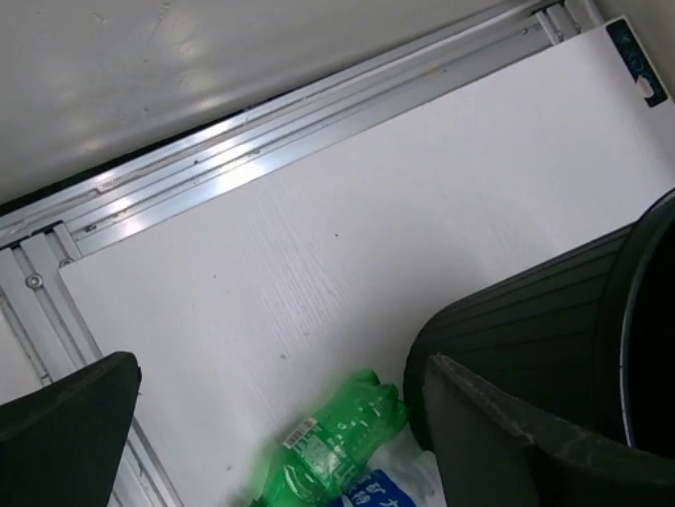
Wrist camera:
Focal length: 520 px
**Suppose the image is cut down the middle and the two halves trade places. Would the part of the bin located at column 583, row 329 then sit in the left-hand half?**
yes

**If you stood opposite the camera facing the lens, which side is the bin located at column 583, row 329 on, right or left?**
left

